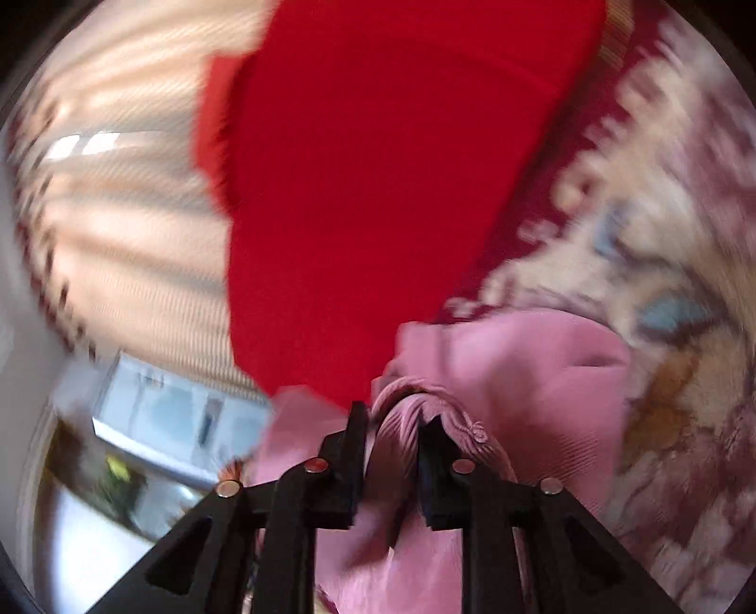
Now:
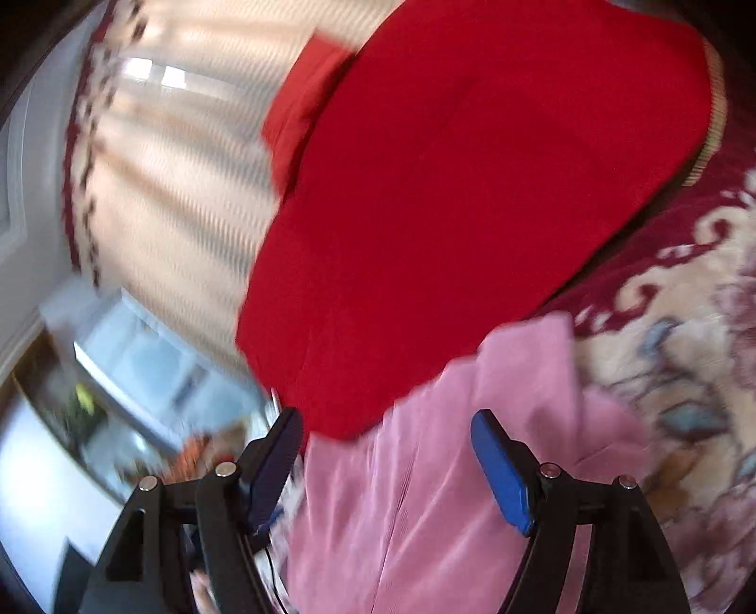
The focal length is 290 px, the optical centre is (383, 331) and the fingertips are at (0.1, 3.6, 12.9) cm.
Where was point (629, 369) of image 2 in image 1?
[588, 274]
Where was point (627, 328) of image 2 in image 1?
[575, 231]
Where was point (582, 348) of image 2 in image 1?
[533, 267]
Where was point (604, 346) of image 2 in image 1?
[556, 259]
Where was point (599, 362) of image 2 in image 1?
[554, 277]
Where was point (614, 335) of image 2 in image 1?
[563, 243]
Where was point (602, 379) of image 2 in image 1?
[561, 295]
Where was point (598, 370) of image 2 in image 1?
[556, 286]
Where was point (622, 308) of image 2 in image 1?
[566, 209]
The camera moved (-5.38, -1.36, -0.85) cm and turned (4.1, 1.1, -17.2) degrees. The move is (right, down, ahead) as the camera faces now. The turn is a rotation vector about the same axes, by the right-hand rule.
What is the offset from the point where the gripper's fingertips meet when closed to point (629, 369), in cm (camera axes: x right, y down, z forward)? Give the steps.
Same point in image 1: (588, 274)
Lens distortion: too large to triangulate
Depth ≈ 14.9 cm
Right of the camera ≈ 17.5 cm
Down from the camera ≈ 2.7 cm
Offset = (right, down, depth) - fingertips = (17.5, 2.7, 14.9) - (0.1, 3.6, 12.9) = (17.4, -0.9, 2.0) cm
If I closed now, would that point be between the fingertips? no
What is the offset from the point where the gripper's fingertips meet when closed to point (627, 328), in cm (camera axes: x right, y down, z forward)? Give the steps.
Same point in image 1: (575, 231)
Lens distortion: too large to triangulate
Depth ≈ 16.8 cm
Right of the camera ≈ 19.2 cm
Down from the camera ≈ -0.3 cm
Offset = (right, down, depth) - fingertips = (19.2, -0.3, 16.8) - (0.1, 3.6, 12.9) = (19.1, -3.9, 3.9) cm
If I closed now, would that point be between the fingertips? no
